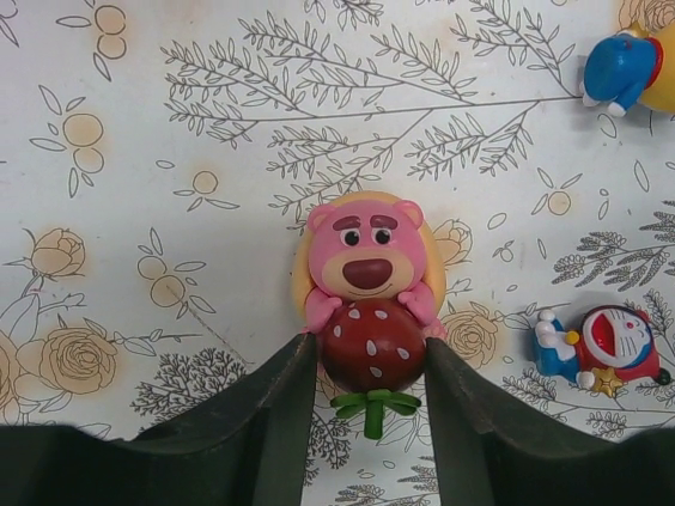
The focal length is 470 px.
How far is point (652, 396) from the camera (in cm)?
20.2
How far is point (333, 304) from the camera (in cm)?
14.3
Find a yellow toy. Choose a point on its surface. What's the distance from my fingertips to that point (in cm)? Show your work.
Where the fingertips would meet: at (369, 348), depth ≈ 14.9 cm
Yellow toy: at (668, 71), depth ≈ 15.1 cm
Forward = object depth − fingertip depth = 15.1 − 14.9 = 0.2 cm
Right of the fingertips ≈ 9.8 cm
Down from the fingertips ≈ -9.0 cm
Straight-line distance = √(forward² + right² + down²) = √(0.2² + 9.8² + (-9.0)²) = 13.3 cm
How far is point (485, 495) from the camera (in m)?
0.066
